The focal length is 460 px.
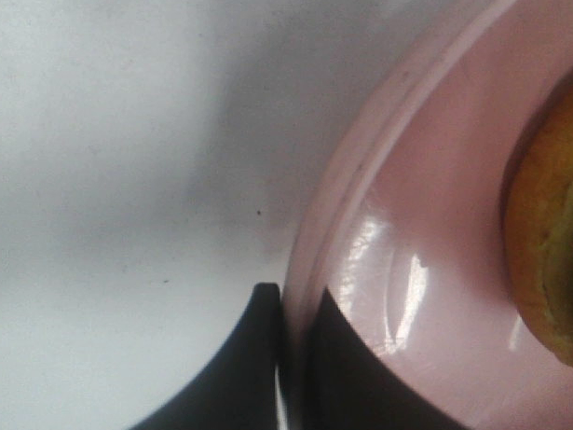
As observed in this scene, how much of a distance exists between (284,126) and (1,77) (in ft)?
0.222

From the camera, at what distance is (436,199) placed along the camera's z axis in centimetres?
12.1

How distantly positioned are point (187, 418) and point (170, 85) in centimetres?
7.9

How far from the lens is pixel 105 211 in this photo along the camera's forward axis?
123 millimetres

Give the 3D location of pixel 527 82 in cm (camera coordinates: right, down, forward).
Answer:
(6.1, -3.3, 11.7)

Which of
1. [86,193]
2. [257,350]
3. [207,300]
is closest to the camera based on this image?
[257,350]

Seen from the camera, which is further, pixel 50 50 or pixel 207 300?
pixel 207 300

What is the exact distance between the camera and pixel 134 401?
15.3 centimetres

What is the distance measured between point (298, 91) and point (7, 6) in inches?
2.71

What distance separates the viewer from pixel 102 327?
138 mm

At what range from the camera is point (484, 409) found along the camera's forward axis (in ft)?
0.495

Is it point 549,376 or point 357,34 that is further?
point 549,376

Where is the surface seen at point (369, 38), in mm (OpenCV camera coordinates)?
(22, -48, 124)

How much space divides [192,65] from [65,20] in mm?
29

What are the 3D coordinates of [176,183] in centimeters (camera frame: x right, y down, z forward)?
(-3.0, -0.9, 12.6)

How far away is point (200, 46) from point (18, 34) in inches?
1.55

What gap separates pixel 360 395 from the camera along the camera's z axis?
0.071 metres

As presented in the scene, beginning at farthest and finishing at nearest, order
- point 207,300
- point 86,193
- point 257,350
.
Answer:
point 207,300 → point 86,193 → point 257,350

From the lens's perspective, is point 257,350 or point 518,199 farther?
point 518,199

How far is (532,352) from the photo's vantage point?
15.1 centimetres

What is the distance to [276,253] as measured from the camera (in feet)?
0.474

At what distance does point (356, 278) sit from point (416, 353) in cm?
3.4

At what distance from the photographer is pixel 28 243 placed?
0.121 m
